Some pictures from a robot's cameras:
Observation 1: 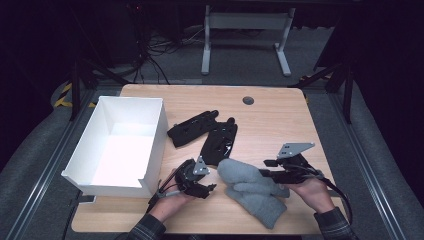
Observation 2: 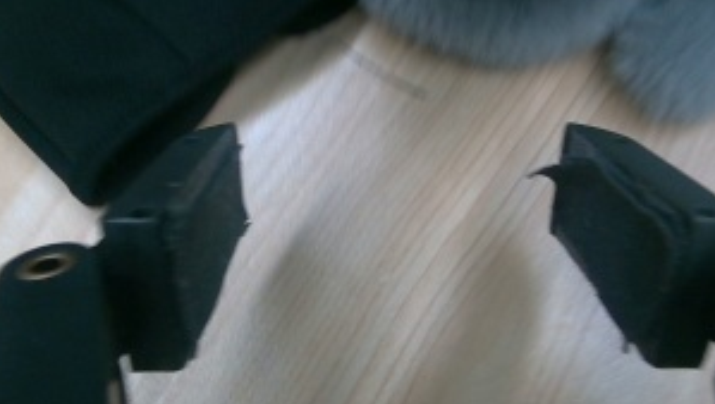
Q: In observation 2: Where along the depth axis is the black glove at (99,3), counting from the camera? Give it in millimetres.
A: Close to 125 millimetres.
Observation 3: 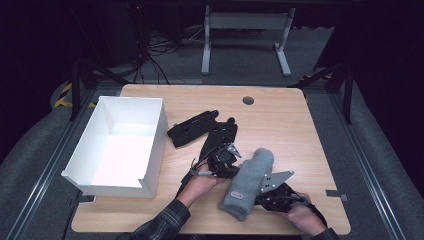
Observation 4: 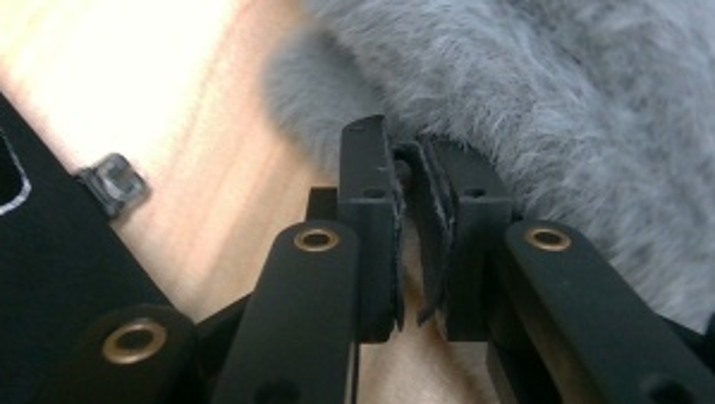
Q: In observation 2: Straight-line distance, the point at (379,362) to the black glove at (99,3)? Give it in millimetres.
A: About 108 millimetres, straight-line.
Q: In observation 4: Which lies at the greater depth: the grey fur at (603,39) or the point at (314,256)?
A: The grey fur at (603,39) is the more distant one.
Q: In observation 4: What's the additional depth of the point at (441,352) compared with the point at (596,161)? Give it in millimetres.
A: Estimated 32 millimetres.
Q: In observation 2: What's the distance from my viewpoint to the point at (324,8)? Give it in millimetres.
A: I'd say 135 millimetres.
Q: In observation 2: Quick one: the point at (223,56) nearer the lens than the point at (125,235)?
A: nope
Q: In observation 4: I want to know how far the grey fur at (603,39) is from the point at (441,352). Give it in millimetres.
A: That's roughly 76 millimetres.
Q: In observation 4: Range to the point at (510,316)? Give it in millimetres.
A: Roughly 78 millimetres from the viewpoint.
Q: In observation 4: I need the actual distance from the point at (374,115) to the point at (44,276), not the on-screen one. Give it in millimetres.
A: 72 millimetres
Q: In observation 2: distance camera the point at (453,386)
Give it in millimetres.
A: Roughly 109 millimetres.
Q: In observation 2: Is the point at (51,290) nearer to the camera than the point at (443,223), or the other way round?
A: Looks like the point at (51,290).
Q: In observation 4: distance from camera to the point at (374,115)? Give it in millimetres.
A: Roughly 106 millimetres.
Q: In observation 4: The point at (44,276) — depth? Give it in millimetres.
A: It's roughly 103 millimetres from the lens.
